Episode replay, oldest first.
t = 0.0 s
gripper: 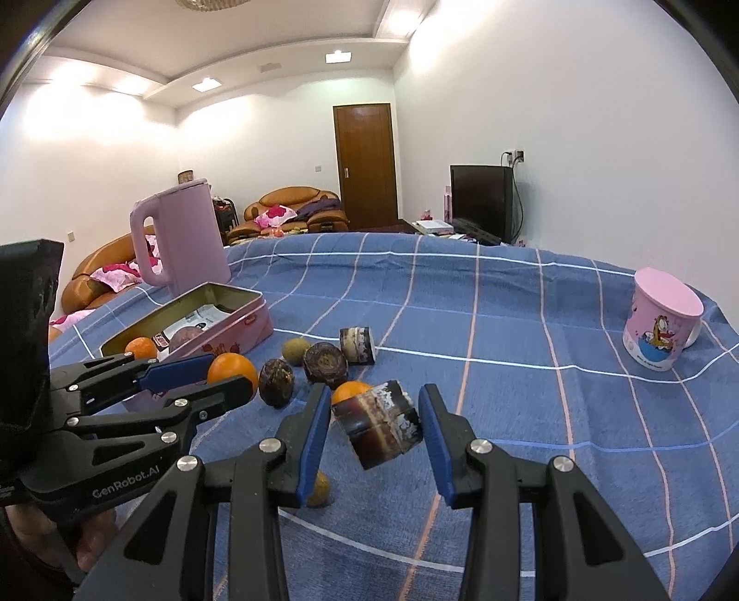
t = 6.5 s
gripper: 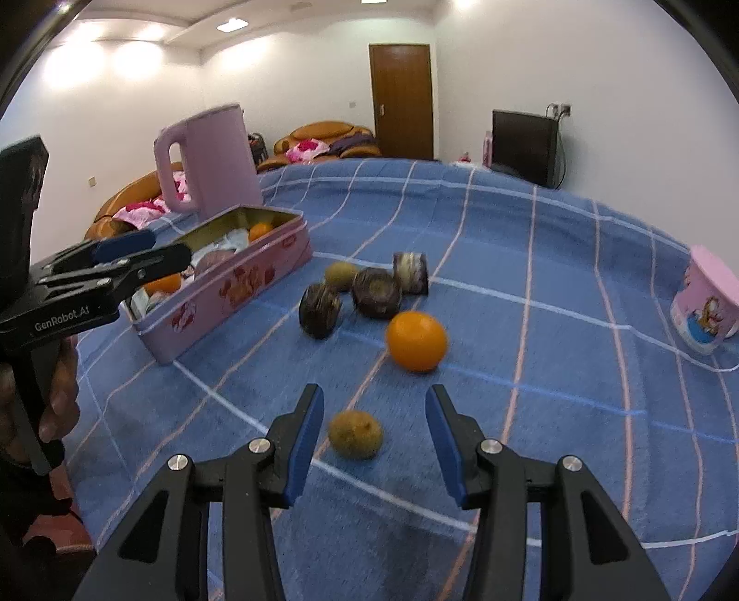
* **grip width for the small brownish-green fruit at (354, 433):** 0.028 m
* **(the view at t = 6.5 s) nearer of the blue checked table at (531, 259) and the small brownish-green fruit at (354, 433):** the small brownish-green fruit
